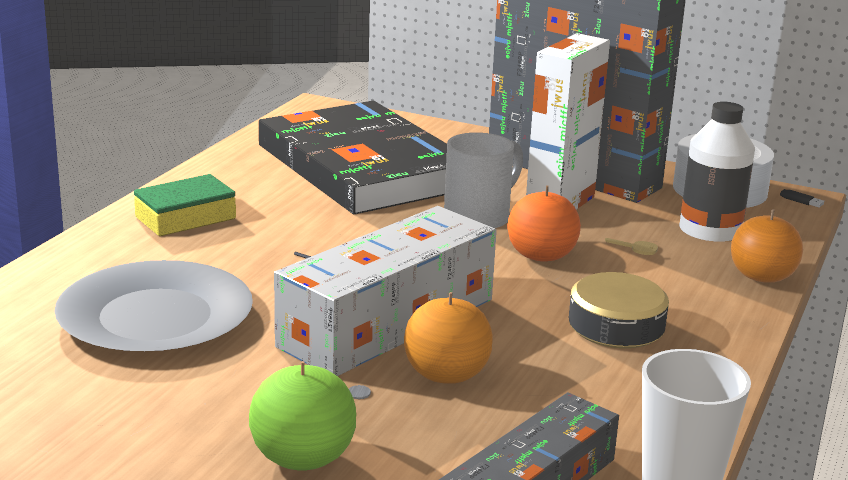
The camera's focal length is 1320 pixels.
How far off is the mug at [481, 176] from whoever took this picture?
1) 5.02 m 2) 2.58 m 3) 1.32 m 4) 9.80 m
3)
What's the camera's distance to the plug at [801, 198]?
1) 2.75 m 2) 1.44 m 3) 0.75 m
2)
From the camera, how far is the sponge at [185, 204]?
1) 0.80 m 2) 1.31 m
2)
